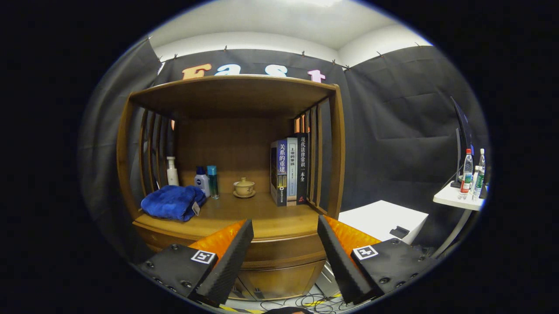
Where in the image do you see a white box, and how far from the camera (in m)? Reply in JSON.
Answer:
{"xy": [384, 220], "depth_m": 0.492}

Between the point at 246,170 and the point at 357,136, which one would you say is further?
the point at 357,136

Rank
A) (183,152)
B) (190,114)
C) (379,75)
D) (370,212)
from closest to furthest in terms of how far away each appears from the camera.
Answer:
(190,114) < (183,152) < (370,212) < (379,75)

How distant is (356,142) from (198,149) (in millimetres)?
1228

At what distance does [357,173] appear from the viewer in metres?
1.188

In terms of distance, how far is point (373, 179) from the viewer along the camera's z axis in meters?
1.028

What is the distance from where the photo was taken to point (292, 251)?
10.98 inches

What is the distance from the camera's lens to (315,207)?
1.346 feet

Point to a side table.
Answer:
(453, 197)

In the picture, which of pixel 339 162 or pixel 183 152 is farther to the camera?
pixel 183 152

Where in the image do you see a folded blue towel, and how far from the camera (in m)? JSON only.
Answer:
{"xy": [172, 201], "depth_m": 0.297}

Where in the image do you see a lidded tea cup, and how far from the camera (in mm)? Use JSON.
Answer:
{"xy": [244, 187], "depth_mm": 525}

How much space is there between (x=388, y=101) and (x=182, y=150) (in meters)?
1.515

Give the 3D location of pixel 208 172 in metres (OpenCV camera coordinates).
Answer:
(-0.285, 0.041, 0.496)

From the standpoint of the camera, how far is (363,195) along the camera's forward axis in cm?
109.8

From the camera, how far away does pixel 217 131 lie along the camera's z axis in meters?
0.578

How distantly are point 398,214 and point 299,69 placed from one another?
153.0cm

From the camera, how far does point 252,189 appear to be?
21.88 inches

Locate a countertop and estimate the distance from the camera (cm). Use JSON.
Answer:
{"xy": [270, 220], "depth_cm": 35.8}

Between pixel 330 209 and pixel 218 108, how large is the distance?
500 millimetres

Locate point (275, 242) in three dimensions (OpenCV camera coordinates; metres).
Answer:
(-0.017, 0.199, 0.267)

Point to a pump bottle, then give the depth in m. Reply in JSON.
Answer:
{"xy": [172, 171], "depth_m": 0.444}

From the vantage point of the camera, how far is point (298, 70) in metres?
1.092
